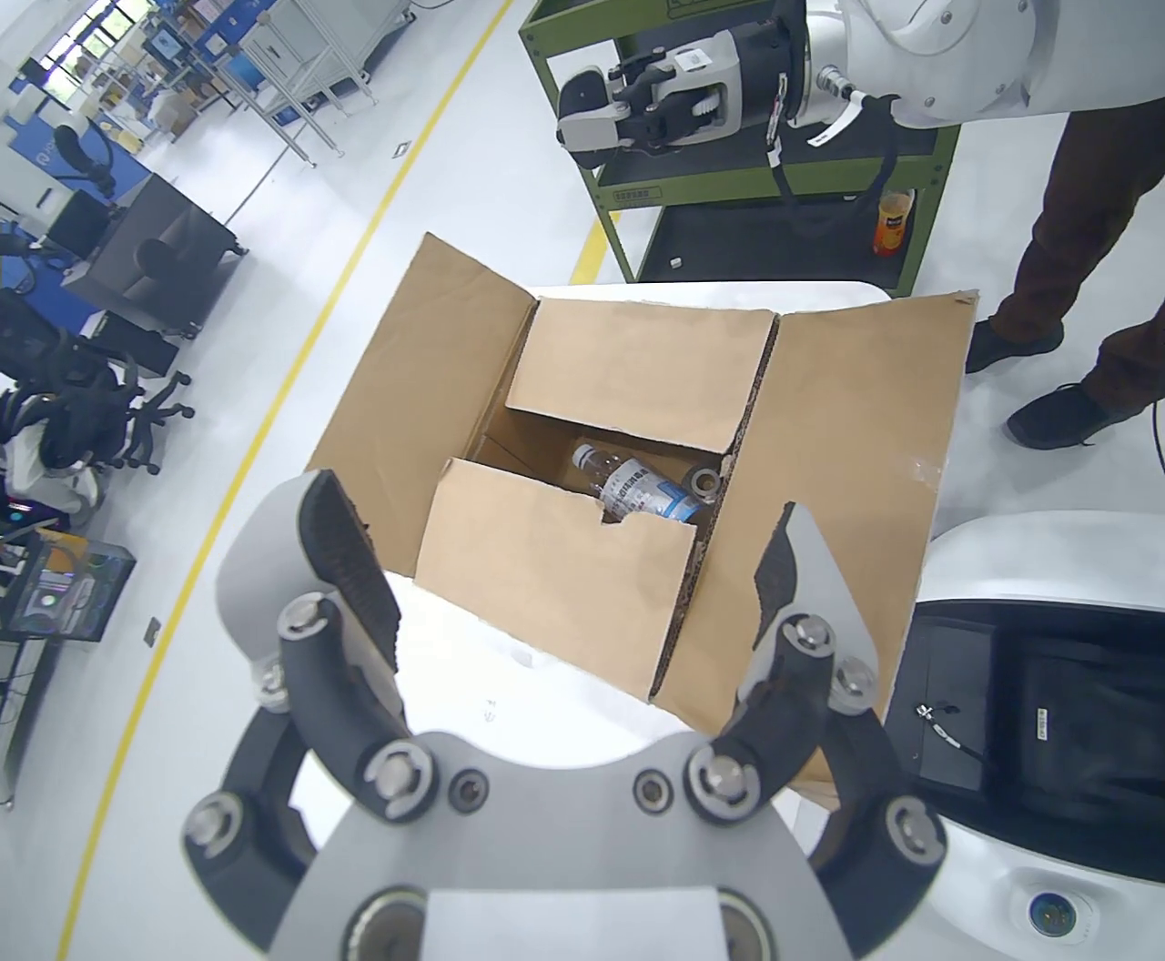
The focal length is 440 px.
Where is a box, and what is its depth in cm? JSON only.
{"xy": [471, 399], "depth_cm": 42.4}
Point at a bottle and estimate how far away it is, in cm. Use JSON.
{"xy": [624, 485], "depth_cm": 44.1}
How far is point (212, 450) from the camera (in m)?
2.195
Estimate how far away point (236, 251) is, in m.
2.939
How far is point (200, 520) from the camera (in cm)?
201.6
